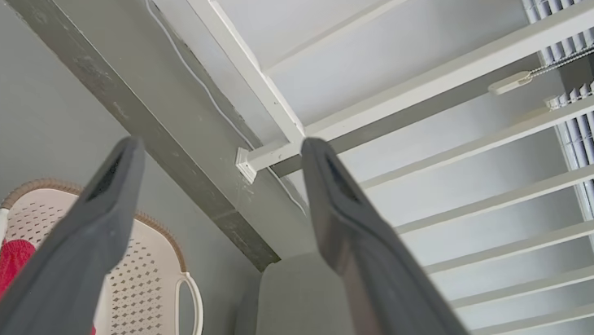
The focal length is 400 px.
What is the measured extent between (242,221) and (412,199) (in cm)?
59.9

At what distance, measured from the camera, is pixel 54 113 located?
0.604 m

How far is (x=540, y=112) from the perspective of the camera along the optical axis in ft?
3.324

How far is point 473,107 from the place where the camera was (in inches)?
45.18

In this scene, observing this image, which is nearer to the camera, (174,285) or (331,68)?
(174,285)

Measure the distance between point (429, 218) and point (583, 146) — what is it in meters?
0.376

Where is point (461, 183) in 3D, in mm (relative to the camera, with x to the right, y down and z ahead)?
(459, 41, 1266)

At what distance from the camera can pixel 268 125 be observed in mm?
1212

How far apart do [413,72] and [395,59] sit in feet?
0.219

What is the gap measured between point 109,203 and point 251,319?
2.447 ft

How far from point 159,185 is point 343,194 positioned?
2.510 feet

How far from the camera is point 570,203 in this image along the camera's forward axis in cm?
120.1

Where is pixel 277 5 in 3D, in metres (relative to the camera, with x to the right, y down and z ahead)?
(-0.046, -0.409, 0.986)

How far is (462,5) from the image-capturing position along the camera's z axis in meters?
1.008

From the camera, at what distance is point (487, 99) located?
1.130 metres

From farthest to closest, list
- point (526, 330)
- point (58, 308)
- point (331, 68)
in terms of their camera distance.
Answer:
point (526, 330)
point (331, 68)
point (58, 308)

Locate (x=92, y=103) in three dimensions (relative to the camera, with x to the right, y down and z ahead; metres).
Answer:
(-0.384, -0.120, 0.693)

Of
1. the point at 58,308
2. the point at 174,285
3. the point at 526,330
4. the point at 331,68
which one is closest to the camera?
the point at 58,308

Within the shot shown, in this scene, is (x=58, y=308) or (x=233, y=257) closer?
(x=58, y=308)

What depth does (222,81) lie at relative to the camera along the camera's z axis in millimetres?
1106

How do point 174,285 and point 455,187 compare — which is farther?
point 455,187

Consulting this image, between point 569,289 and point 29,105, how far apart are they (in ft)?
4.739

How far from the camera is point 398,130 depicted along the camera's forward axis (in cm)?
119.2
